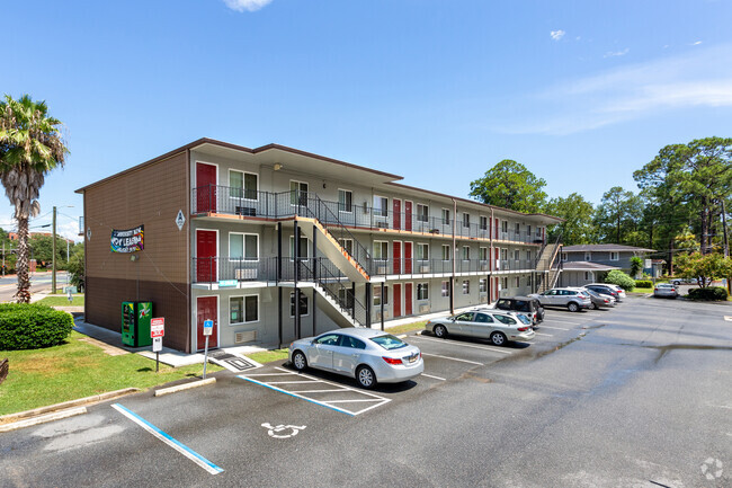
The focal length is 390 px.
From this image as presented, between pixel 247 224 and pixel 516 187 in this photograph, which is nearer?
pixel 247 224

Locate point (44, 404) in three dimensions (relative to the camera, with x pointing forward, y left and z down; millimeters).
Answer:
(9562, 7971, 3965)

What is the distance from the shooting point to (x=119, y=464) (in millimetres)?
6816

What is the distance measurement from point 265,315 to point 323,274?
11.2 ft

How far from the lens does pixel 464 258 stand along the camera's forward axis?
30938mm

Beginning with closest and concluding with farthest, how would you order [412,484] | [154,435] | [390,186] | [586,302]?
1. [412,484]
2. [154,435]
3. [390,186]
4. [586,302]

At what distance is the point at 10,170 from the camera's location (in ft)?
61.9

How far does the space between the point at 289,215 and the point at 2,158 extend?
1429 centimetres

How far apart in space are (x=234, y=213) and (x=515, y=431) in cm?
1325

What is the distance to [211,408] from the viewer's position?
376 inches

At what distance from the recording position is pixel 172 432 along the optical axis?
816 cm

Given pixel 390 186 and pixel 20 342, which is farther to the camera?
pixel 390 186

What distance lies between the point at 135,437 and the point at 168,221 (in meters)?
10.8

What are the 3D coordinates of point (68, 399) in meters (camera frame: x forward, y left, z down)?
(9.94, 7.67, 4.00)

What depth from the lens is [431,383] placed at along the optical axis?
11.7m

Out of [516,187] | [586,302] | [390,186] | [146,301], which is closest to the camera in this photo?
[146,301]

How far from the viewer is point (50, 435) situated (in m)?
7.99

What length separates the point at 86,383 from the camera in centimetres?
1127

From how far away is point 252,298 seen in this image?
17.4m

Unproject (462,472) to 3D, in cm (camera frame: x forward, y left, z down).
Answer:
(649, -162, 385)

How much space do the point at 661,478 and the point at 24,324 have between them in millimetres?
20481

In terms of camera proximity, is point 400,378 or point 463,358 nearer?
point 400,378

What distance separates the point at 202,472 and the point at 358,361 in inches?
208
